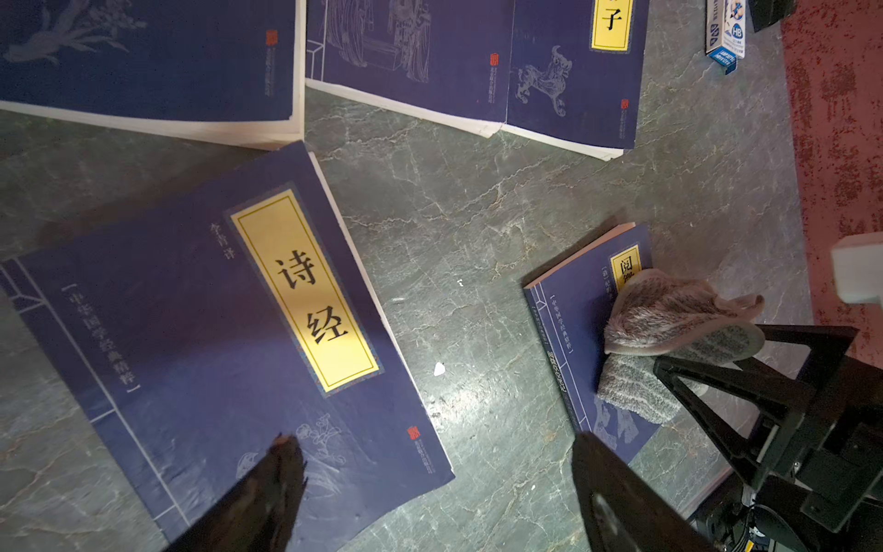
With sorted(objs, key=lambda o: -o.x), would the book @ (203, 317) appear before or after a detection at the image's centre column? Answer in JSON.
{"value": "after"}
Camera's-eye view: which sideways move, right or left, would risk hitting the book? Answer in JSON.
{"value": "left"}
